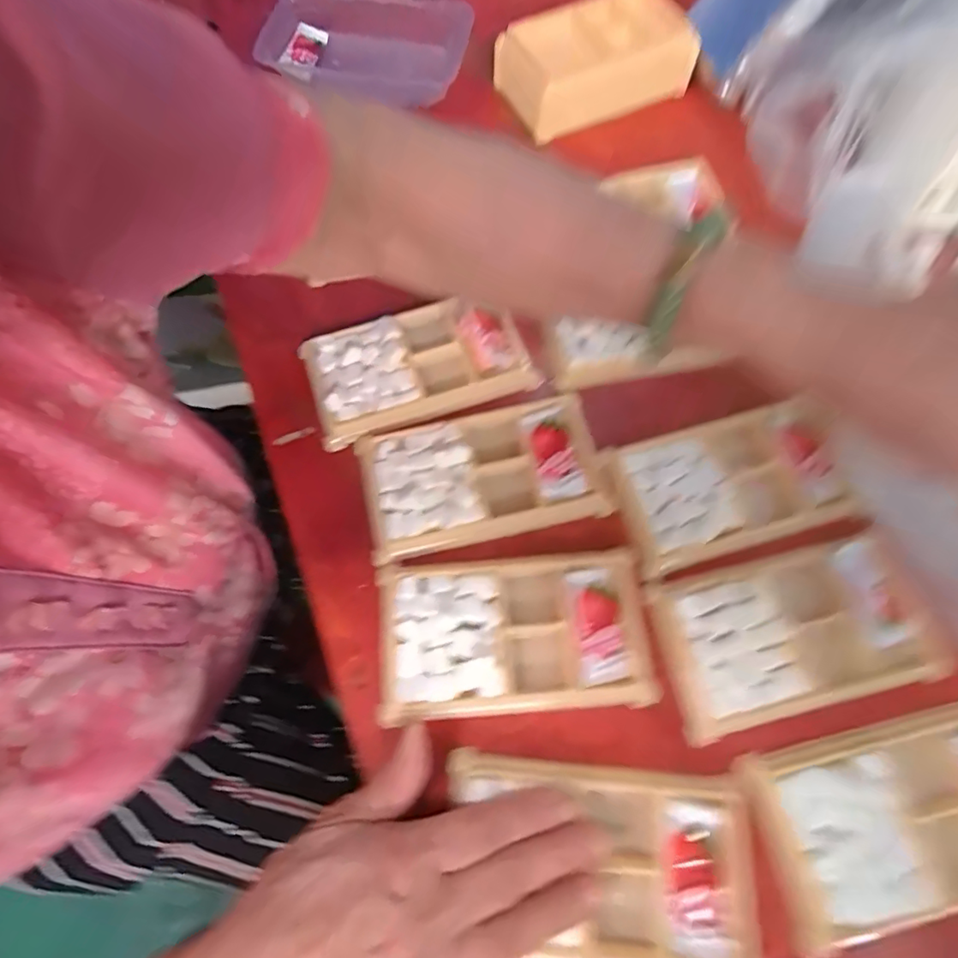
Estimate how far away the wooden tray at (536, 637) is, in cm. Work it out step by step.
Edges: (382, 648), (645, 627)
Actual size ≈ 13.7 cm
Size in the image = √((645 − 382)² + (648 − 627)²) = 264 px
Focal length ≈ 530 px
Depth = focal length × actual size / size in the image = 530 × 13.7 / 264 = 27.5 cm
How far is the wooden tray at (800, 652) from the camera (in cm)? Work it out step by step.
Edges: (669, 672), (919, 602)
Actual size ≈ 13.6 cm
Size in the image = √((919 − 669)² + (672 − 602)²) = 260 px
Depth = focal length × actual size / size in the image = 530 × 13.6 / 260 = 27.7 cm
